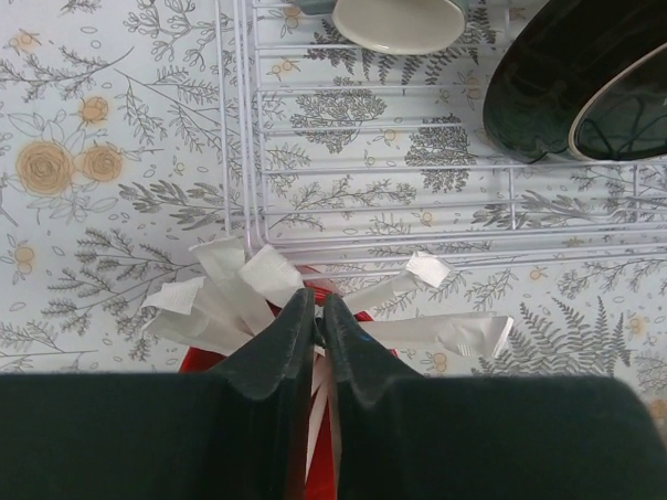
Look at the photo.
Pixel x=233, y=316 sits 15.7 cm from the camera.
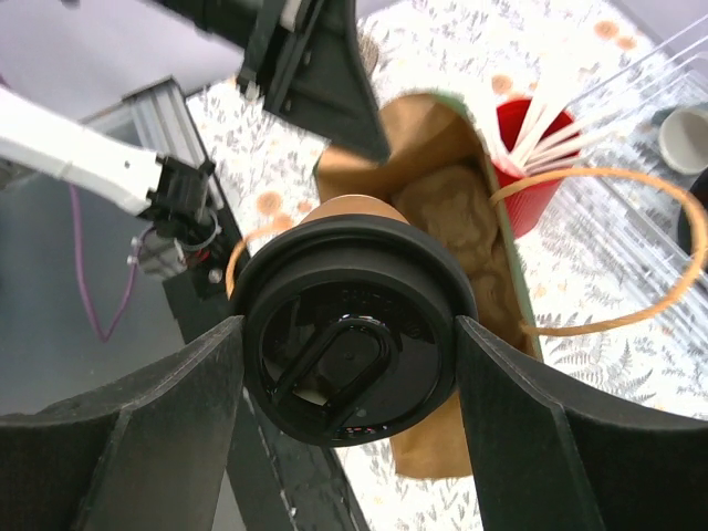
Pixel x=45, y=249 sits 66.6 cm from the camera.
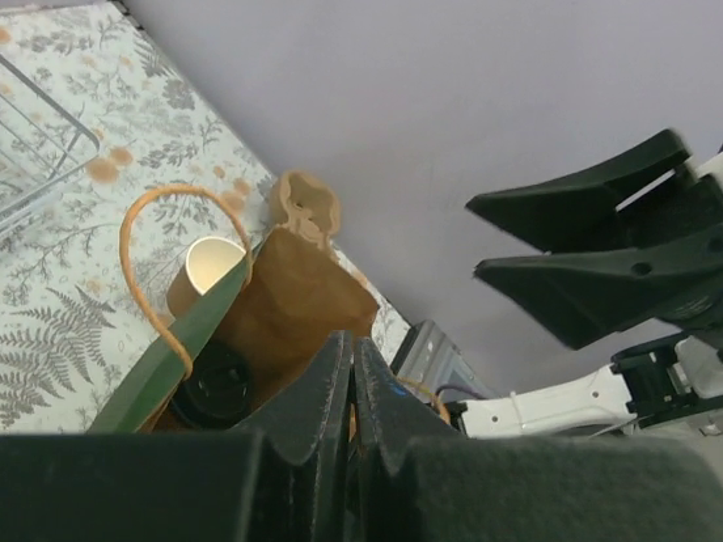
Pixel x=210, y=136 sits 79.2 cm from the camera.
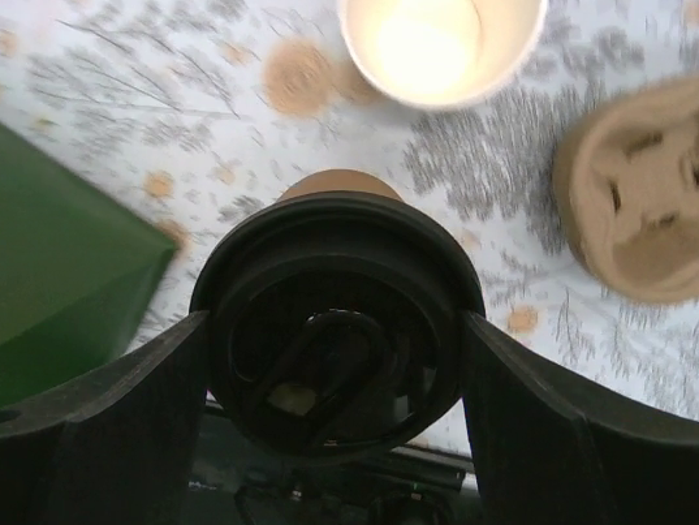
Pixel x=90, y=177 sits 34.8 cm from the camera.
